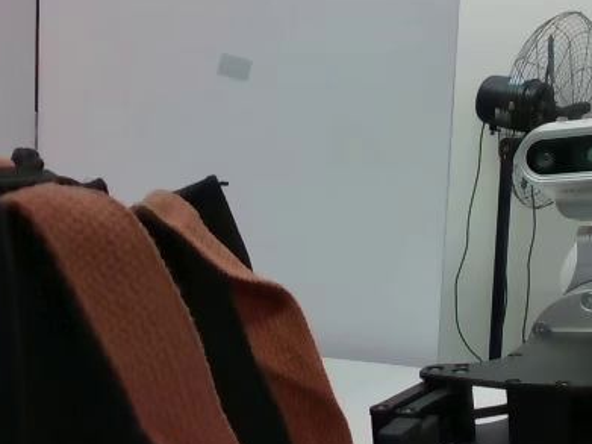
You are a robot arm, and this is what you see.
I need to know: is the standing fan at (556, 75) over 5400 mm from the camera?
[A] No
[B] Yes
A
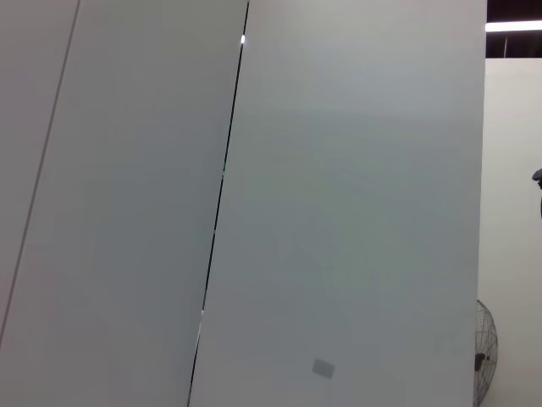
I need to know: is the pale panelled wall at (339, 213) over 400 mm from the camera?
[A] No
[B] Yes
B
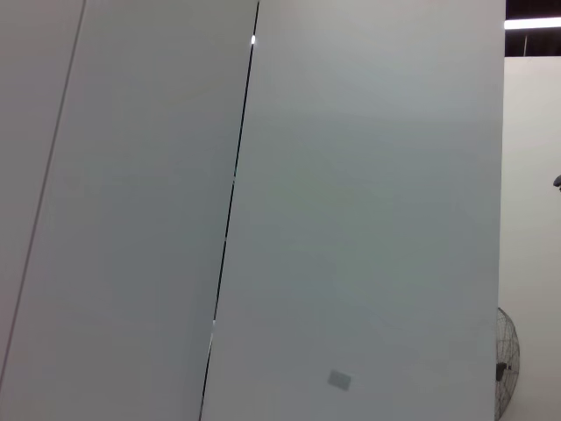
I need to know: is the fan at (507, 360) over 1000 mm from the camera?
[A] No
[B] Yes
B
